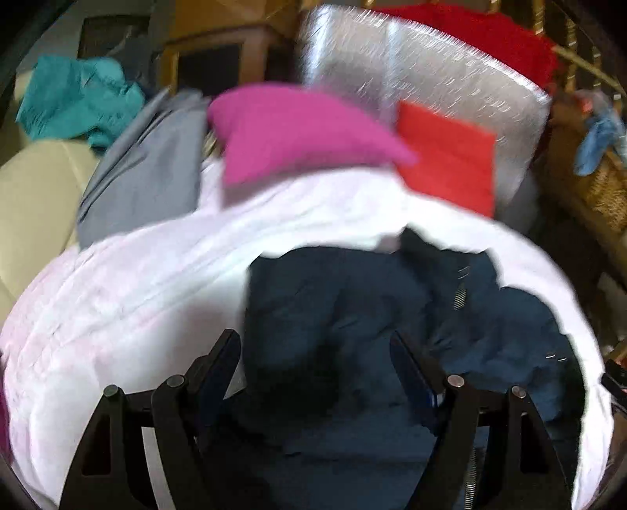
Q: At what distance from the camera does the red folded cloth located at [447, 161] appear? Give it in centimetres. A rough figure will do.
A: 59 cm
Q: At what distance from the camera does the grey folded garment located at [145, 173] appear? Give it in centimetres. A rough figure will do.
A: 33 cm
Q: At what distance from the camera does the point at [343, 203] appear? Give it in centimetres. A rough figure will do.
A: 43 cm
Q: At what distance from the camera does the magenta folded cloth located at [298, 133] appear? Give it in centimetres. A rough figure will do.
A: 35 cm
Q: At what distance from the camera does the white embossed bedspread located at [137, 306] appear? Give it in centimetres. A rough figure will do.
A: 22 cm
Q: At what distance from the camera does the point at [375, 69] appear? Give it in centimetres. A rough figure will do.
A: 60 cm
